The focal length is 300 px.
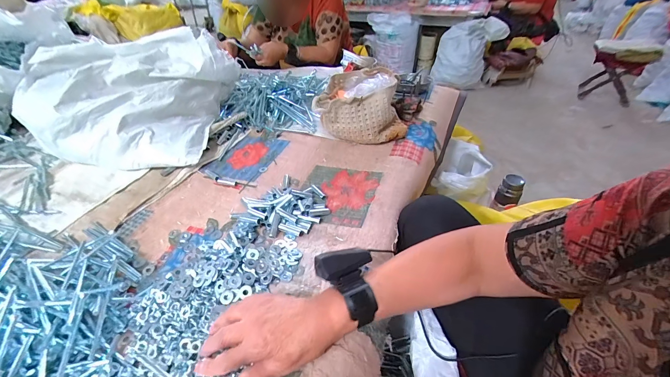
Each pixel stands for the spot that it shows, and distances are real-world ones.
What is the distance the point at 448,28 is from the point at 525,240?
268.7 centimetres

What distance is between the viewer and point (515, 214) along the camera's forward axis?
0.892 metres

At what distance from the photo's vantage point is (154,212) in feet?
1.899

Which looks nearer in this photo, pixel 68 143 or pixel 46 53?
pixel 68 143

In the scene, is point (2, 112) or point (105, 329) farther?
point (2, 112)

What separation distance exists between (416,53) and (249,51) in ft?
6.023

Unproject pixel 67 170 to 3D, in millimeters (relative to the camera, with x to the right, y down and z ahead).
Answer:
(-620, -42, 689)

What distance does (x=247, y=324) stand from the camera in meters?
0.330

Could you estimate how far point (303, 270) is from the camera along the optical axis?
1.479ft

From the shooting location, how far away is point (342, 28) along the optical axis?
1287 mm

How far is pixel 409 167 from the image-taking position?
2.104 ft

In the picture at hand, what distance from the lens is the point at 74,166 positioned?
27.39 inches

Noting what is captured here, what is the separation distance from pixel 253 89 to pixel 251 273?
2.030 feet

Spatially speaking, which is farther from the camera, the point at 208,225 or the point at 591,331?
the point at 208,225

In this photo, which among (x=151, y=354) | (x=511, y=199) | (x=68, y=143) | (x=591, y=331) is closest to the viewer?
(x=591, y=331)

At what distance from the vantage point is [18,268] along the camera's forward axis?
45.7 cm

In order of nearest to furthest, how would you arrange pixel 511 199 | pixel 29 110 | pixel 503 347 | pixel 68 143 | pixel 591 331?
pixel 591 331, pixel 503 347, pixel 68 143, pixel 29 110, pixel 511 199

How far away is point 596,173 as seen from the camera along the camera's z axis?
147.8 centimetres

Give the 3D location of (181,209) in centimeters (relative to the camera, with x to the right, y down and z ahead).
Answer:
(-29.9, 4.0, 57.7)

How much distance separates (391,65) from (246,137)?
1.916m

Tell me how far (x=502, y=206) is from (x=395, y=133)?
2.164 feet

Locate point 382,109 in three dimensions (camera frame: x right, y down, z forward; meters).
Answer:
(0.107, -0.179, 0.670)

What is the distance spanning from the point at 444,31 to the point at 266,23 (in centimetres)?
184.2
